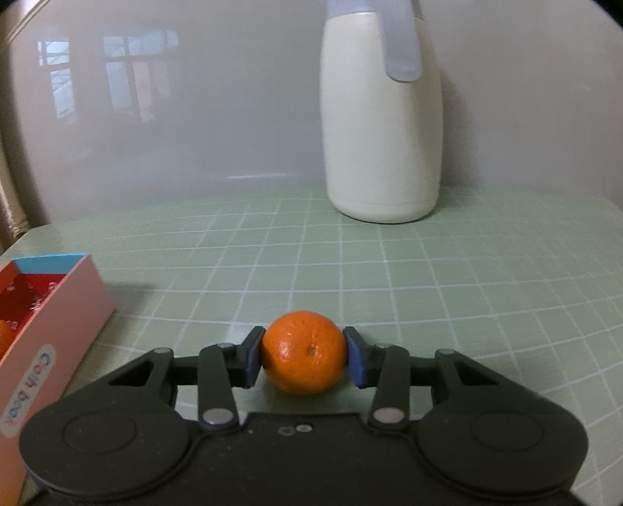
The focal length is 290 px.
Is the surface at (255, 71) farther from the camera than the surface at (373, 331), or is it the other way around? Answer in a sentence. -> Between the surface at (373, 331) and the surface at (255, 71), the one that lies farther from the camera is the surface at (255, 71).
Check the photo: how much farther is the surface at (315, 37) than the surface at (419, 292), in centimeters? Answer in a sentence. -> In this image, the surface at (315, 37) is behind the surface at (419, 292) by roughly 8.4 centimetres.
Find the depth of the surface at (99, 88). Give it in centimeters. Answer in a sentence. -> The camera is separated from the surface at (99, 88) by 33.2 centimetres.
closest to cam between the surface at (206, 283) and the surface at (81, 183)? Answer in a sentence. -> Looking at the surface at (206, 283) and the surface at (81, 183), the camera sits closer to the surface at (206, 283).
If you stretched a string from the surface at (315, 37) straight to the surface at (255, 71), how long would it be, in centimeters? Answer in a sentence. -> A straight line from the surface at (315, 37) to the surface at (255, 71) would be 9.3 centimetres long.
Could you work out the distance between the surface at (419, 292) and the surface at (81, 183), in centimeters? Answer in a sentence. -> The straight-line distance between the surface at (419, 292) and the surface at (81, 183) is 62.5 centimetres.
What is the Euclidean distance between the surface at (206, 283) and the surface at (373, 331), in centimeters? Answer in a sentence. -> Measured point to point, the surface at (206, 283) and the surface at (373, 331) are 14.3 centimetres apart.
